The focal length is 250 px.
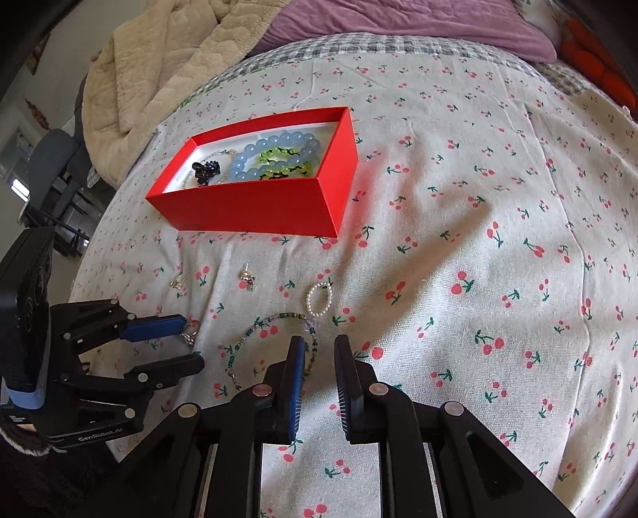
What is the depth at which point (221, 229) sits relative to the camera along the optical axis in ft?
0.661

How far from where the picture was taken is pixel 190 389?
0.490 feet

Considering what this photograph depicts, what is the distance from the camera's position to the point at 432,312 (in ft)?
0.395

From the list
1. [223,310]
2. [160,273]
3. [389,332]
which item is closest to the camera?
[389,332]

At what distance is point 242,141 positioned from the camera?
7.80 inches

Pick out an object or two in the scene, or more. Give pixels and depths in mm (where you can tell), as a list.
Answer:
- chair (52, 159)
- beige fleece blanket (159, 71)
- small pearl ring (319, 299)
- stone ring (189, 332)
- green beaded bracelet (271, 342)
- red box (255, 207): 160 mm

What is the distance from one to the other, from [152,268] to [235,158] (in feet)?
0.460

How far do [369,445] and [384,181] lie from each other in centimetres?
18.2

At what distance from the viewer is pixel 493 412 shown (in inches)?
3.68

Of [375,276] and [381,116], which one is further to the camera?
[381,116]

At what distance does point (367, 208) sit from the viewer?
6.77 inches

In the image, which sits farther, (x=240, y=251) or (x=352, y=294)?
(x=240, y=251)

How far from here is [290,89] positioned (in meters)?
0.290

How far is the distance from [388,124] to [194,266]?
22.6 cm

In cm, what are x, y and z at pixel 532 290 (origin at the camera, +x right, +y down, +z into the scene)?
(12.9, 0.6, 10.9)

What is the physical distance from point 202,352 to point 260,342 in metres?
0.049

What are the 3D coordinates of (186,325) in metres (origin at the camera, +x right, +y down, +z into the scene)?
(-0.109, 0.037, 0.176)

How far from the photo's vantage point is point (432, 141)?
0.593 feet
